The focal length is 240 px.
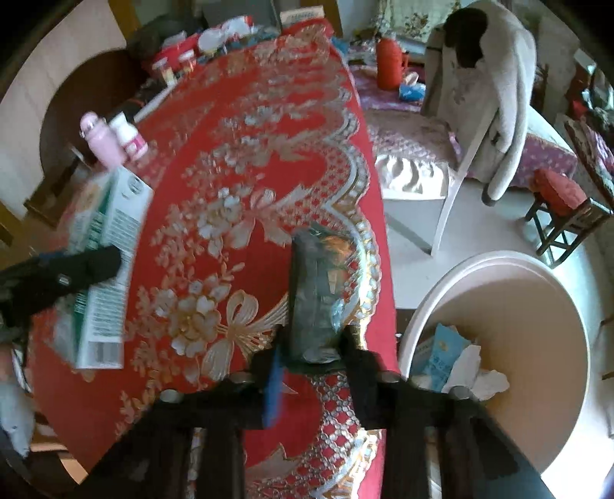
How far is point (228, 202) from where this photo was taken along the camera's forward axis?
21.3 centimetres

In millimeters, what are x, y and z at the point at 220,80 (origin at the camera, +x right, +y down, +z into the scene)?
(-272, -595, 513)

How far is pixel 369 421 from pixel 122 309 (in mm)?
139

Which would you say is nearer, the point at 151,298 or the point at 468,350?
the point at 151,298

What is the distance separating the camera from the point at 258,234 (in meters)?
0.187

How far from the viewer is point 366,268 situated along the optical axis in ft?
0.528

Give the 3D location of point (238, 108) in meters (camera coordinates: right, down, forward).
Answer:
(-0.127, -0.298, 0.338)

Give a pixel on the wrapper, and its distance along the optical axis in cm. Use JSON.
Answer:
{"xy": [317, 296], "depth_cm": 11.1}

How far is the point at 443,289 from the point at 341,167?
0.146 meters

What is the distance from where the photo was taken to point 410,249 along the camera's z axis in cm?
97.0

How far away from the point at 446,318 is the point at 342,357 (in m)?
0.301

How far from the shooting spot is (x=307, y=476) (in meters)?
0.102

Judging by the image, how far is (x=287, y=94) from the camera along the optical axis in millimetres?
326

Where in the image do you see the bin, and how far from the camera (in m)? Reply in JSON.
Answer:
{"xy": [499, 276], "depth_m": 0.207}

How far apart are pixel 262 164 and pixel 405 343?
0.727 feet

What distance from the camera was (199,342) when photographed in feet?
0.507

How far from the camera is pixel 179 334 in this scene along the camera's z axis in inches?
6.31

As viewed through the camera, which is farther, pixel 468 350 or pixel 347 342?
pixel 468 350

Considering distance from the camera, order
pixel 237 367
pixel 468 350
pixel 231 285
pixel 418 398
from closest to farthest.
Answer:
1. pixel 418 398
2. pixel 237 367
3. pixel 231 285
4. pixel 468 350
